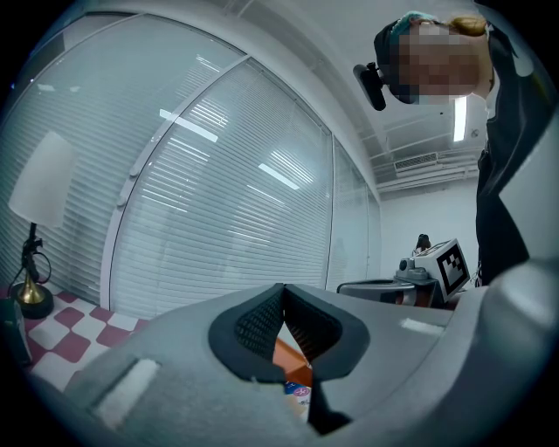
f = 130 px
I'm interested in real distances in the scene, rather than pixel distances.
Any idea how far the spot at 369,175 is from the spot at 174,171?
283.7 centimetres

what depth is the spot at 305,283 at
72.0 centimetres

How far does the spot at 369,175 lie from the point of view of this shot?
216.6 centimetres

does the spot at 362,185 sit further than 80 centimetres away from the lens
Yes

